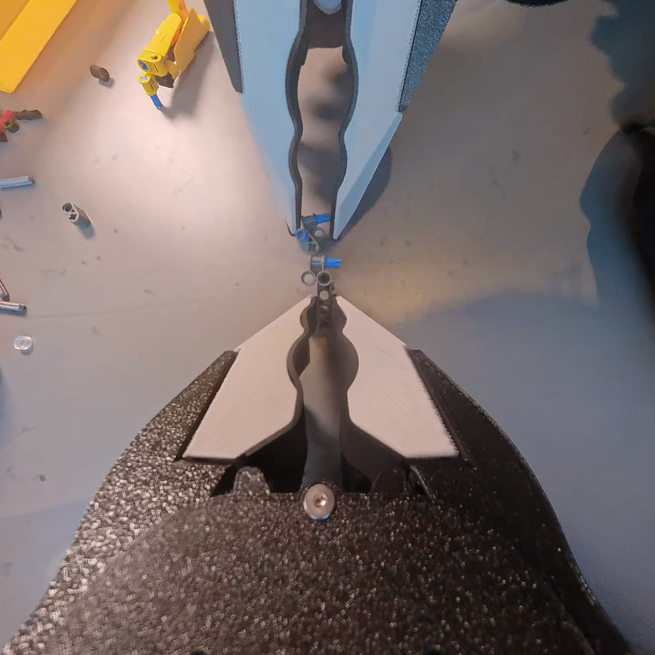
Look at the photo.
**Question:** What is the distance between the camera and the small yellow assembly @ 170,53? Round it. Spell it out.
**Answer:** Eighteen centimetres

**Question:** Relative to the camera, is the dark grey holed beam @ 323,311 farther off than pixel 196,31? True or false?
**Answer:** False

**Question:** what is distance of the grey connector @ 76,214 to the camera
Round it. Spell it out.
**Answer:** Seventeen centimetres

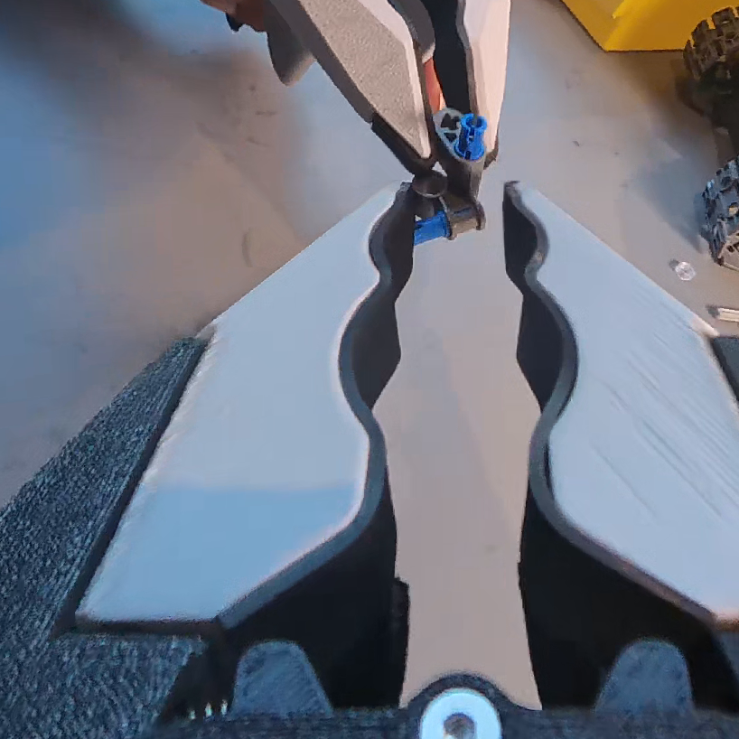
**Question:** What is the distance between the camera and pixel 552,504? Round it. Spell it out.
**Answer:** Seven centimetres

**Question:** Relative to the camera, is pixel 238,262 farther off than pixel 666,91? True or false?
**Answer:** False

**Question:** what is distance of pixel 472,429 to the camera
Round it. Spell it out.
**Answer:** Twenty-two centimetres

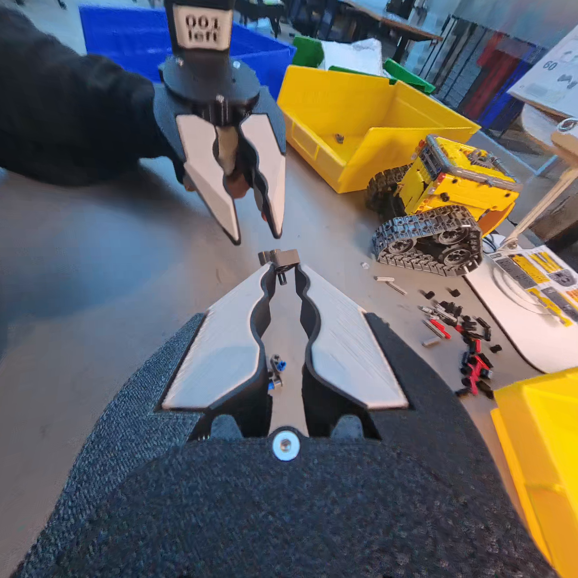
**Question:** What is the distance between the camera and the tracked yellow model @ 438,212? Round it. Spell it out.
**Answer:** Twenty-eight centimetres

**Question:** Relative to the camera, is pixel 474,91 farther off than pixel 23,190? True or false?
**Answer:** True

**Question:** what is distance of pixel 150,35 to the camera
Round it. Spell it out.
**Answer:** Forty-two centimetres

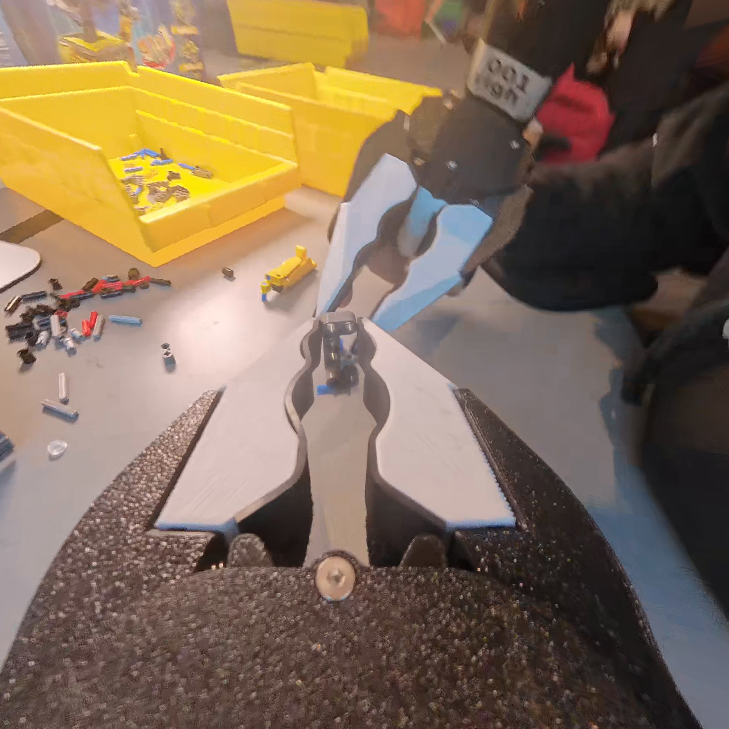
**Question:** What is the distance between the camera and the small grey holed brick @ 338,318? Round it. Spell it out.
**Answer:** Fifteen centimetres

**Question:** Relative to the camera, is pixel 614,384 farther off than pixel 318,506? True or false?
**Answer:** True

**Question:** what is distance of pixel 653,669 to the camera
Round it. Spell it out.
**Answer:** Five centimetres

